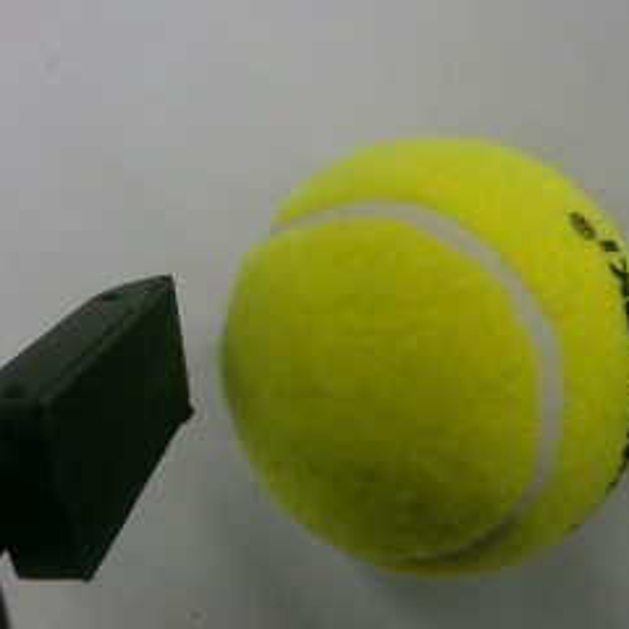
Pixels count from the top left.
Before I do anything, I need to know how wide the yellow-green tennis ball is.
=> roughly 2.2 in
